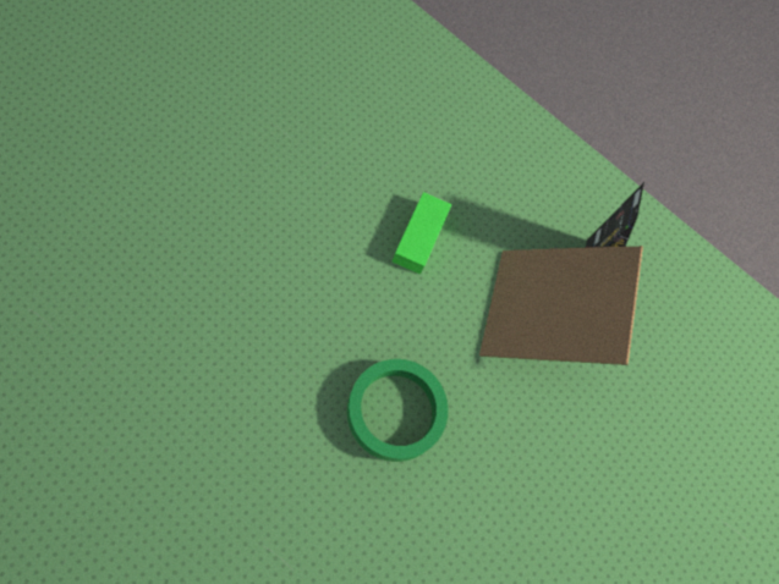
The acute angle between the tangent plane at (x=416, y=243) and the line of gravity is 90 degrees.
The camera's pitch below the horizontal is 67 degrees.
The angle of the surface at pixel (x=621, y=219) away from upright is 0 degrees.
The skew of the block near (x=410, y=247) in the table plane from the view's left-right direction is 68 degrees.
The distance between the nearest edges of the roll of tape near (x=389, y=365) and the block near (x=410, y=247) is 4 inches.
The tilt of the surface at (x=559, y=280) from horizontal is 39 degrees.
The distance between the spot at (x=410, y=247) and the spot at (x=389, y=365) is 5 inches.
